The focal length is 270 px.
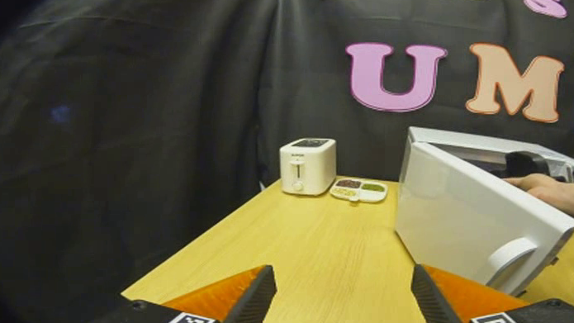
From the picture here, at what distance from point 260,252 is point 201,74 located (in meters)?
0.549

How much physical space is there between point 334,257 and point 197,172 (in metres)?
0.509

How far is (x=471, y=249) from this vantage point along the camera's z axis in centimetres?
22.3

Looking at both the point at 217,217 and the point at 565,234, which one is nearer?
the point at 565,234

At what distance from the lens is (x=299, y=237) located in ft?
1.689

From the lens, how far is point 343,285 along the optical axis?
0.364 meters

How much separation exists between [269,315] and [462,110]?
2.571ft

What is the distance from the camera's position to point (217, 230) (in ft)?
1.769

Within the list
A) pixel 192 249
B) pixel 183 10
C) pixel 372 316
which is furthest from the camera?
pixel 183 10

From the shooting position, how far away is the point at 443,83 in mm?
660

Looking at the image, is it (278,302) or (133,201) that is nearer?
(278,302)

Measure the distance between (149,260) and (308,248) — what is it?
0.507m

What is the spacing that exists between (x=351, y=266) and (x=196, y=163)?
0.549 m

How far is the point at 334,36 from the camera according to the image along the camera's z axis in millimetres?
763

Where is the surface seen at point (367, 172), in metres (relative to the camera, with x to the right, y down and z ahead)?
(0.270, 0.040, 0.853)

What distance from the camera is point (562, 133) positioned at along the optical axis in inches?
19.76

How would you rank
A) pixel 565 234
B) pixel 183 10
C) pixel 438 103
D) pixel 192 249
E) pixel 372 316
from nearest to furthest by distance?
pixel 565 234
pixel 372 316
pixel 192 249
pixel 183 10
pixel 438 103

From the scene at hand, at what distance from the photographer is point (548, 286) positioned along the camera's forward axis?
0.239 metres

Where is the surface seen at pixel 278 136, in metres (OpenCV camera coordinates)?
(-0.031, -0.097, 0.913)

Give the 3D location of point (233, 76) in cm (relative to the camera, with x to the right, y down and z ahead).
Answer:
(-17.7, -29.7, 77.7)

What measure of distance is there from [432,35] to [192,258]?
0.901 metres

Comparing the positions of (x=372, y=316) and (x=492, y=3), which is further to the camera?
(x=492, y=3)

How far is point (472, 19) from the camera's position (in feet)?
1.810
